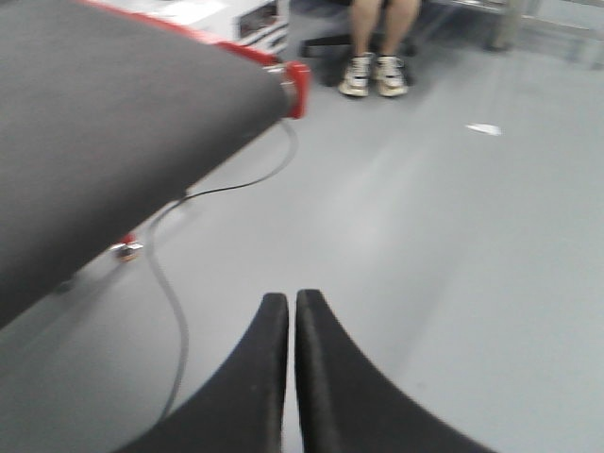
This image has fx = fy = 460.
**Question:** Tell me how far it is between point x=157, y=89 and point x=31, y=143. I need it in cm. Use a full sentence.
**Answer:** The distance separating point x=157, y=89 and point x=31, y=143 is roughly 18.7 centimeters.

**Question:** In this picture, how far from the camera is point x=233, y=432 in cm? Use a full sentence.
**Answer:** Point x=233, y=432 has a depth from the camera of 5.5 centimeters.

**Question:** How much is the distance from point x=577, y=141 to point x=233, y=432 in cm? Use a full sentence.
**Answer:** distance from point x=577, y=141 to point x=233, y=432 is roughly 221.1 centimeters

